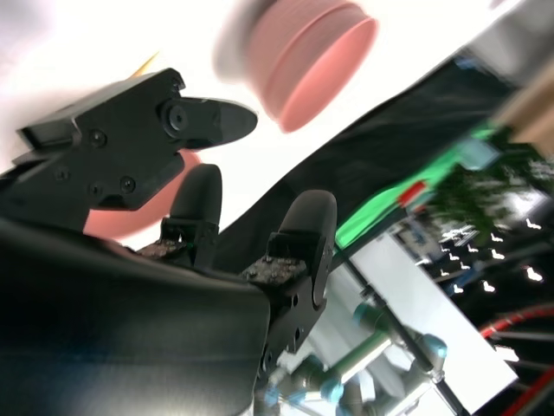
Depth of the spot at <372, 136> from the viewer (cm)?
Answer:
95.9
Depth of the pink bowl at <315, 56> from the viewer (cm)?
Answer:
25.4
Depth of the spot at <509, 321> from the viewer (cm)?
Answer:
451.6
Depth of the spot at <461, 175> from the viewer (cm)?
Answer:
350.5
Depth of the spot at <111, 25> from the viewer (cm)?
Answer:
20.7
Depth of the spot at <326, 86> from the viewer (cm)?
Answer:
34.1
